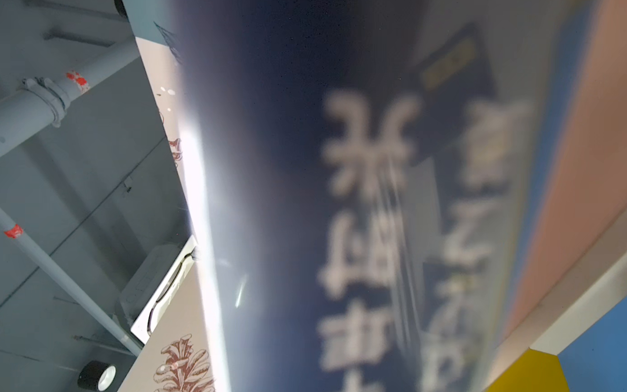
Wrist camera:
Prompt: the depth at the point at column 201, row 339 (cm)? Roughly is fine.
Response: 78

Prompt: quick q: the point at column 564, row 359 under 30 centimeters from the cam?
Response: No

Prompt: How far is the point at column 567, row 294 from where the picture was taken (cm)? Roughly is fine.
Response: 11

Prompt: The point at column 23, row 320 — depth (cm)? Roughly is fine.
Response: 255

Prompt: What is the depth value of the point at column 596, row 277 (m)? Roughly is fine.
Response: 0.10

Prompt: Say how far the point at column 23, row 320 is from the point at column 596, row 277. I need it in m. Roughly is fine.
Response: 3.49

